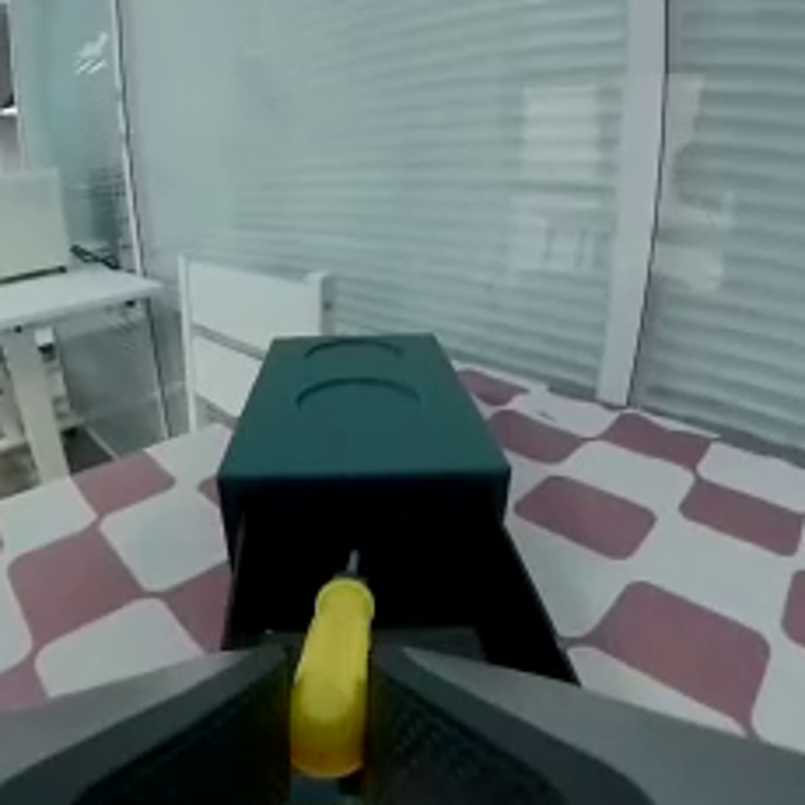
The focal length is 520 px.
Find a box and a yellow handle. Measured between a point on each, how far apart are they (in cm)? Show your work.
Box: pixel (358, 435), depth ≈ 29.1 cm
Yellow handle: pixel (334, 673), depth ≈ 10.3 cm
Offset in the image plane ≈ 3.8 cm
Depth offset = 29.1 − 10.3 = 18.8 cm
Straight-line distance = √(offset in the image plane² + depth offset²) = √(3.8² + 18.8²) = 19.2 cm
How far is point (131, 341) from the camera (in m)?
1.36
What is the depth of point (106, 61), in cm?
105.3
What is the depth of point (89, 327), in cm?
161.9
